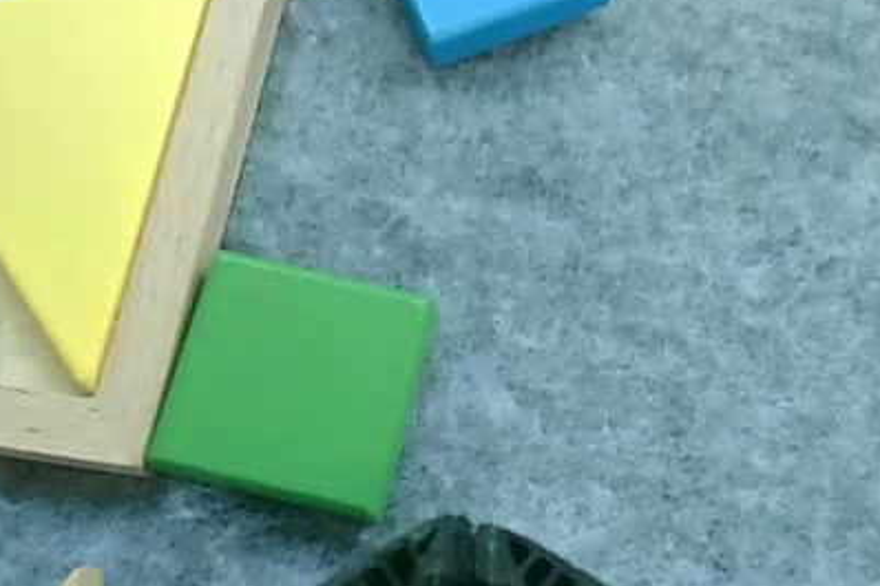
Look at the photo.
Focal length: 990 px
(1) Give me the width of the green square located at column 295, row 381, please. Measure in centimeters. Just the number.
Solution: 3.6
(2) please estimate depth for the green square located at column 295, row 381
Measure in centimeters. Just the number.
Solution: 15.1
